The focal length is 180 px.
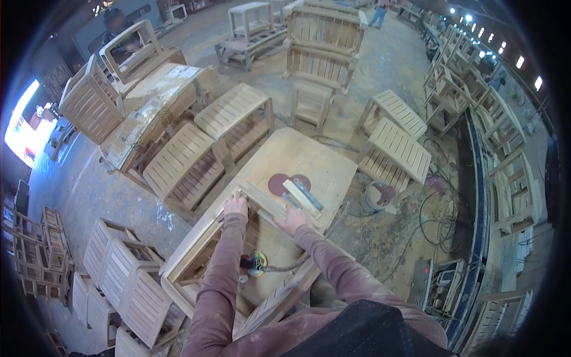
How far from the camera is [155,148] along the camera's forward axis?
1.581m

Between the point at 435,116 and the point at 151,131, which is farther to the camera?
the point at 435,116

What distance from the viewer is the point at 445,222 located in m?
1.208

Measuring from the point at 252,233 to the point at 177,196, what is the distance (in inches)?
31.57

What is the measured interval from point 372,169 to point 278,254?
1020 mm

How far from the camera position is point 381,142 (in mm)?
1026

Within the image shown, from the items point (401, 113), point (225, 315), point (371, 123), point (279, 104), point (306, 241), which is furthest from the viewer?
point (279, 104)

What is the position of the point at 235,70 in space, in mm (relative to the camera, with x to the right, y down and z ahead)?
(-569, -1408, 1992)

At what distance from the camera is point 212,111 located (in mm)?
1145

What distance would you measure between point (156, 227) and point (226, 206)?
1.225 metres

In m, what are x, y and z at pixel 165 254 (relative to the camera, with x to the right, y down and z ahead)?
(-0.946, 0.617, 1.213)

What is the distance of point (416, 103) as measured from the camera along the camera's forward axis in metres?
1.875

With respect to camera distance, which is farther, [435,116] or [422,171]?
[435,116]

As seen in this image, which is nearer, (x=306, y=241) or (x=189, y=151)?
(x=306, y=241)

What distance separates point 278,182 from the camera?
0.914 meters

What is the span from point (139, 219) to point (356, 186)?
192.8 cm

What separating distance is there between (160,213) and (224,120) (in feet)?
3.202

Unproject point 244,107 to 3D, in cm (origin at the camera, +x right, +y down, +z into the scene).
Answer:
(-23.9, -48.9, 115.3)

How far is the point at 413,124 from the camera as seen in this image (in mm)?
1117

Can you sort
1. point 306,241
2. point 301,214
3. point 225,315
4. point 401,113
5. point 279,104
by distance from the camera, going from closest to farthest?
point 225,315 → point 306,241 → point 301,214 → point 401,113 → point 279,104

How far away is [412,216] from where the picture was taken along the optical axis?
4.174ft

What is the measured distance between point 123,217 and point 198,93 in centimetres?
138.1

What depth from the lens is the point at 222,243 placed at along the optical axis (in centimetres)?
43.0
